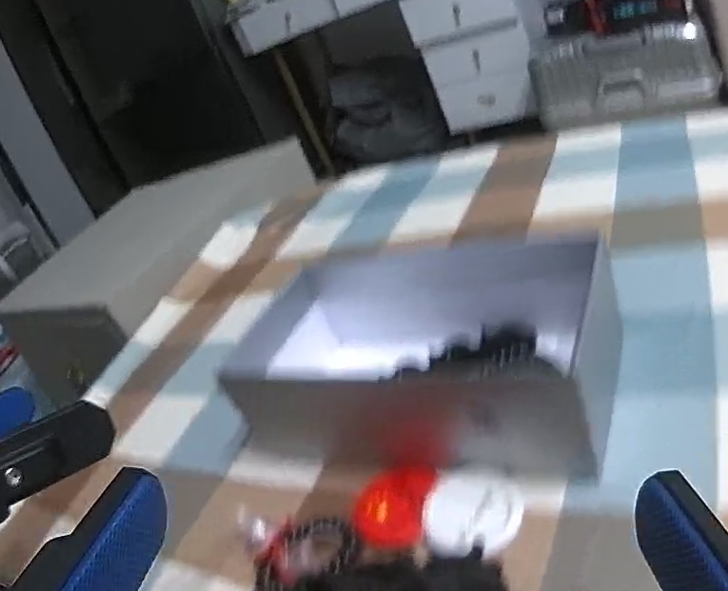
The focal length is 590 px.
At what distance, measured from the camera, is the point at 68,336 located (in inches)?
24.70

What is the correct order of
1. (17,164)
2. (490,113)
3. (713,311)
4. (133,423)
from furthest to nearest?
(17,164) > (490,113) > (133,423) > (713,311)

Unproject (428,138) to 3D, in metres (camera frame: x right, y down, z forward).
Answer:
(0.214, -0.531, 1.927)

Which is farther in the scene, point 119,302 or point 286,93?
point 286,93

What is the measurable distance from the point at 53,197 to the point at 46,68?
0.765 metres

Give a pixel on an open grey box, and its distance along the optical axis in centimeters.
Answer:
(417, 407), 23.7 centimeters

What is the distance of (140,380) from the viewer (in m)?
0.465

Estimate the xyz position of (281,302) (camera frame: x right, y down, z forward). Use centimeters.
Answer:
(-4.7, 0.4, 33.4)

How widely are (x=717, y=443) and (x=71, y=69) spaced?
9.229ft

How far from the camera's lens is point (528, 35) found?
5.051ft

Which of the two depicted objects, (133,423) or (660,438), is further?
(133,423)

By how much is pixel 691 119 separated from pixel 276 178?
48.5cm

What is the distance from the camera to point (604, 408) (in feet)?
0.753

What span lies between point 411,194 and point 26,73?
2.753 meters

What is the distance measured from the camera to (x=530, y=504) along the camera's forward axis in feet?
0.735

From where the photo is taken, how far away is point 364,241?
51.5 cm

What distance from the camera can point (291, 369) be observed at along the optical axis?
337 mm

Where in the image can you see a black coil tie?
(483,355)

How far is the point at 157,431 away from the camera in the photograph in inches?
15.30
